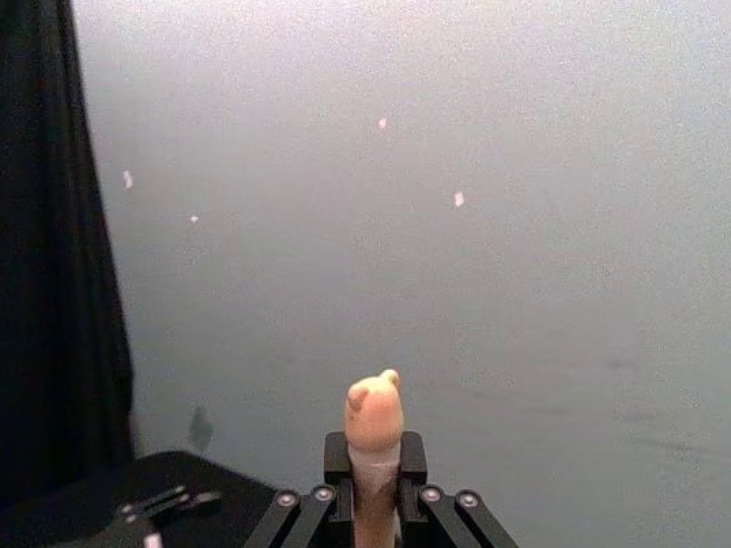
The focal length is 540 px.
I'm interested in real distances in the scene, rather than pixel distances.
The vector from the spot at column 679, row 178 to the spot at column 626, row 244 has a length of 57 millimetres.
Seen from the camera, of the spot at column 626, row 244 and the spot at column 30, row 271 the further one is the spot at column 30, row 271.
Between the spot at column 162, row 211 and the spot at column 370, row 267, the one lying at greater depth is the spot at column 162, row 211.
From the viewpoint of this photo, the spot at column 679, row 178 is 381 millimetres away.
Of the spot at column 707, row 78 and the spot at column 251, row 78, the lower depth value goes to the spot at column 707, row 78.
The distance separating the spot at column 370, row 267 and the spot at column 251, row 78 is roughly 289 millimetres.
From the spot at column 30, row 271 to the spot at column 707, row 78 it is 949 millimetres.
